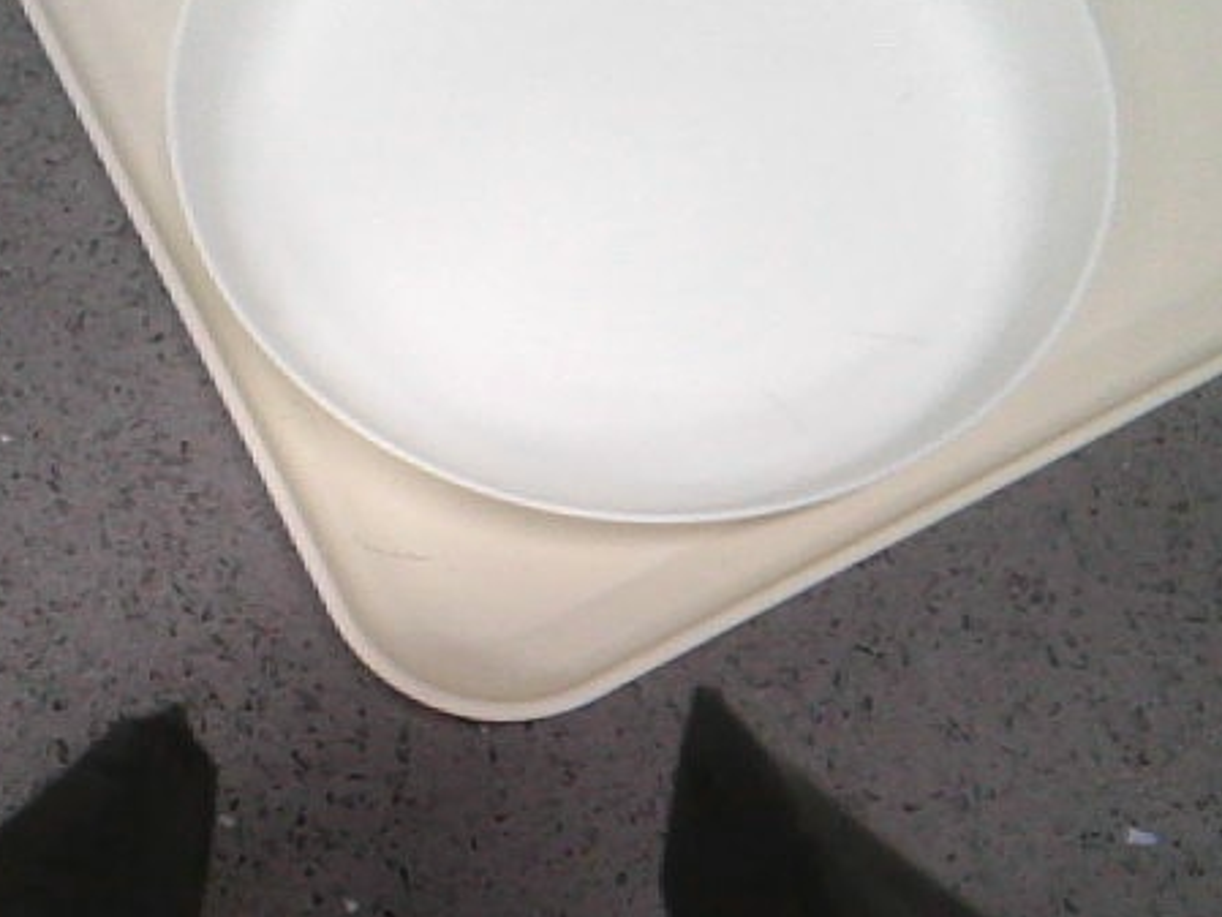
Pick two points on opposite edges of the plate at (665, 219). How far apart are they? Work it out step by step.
Physical size ≈ 17.6 cm
Edge pixels: (189, 220), (1106, 220)
Apparent size = 1106 − 189 = 917 px
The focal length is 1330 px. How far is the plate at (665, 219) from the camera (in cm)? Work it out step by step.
Depth = focal length × physical size / apparent size = 1330 × 17.6 / 917 = 25.5 cm
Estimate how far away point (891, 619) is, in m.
0.25
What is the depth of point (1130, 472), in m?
0.26
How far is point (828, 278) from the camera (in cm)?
26.9
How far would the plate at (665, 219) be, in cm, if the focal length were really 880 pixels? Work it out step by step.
Depth = focal length × physical size / apparent size = 880 × 17.6 / 917 = 16.9 cm
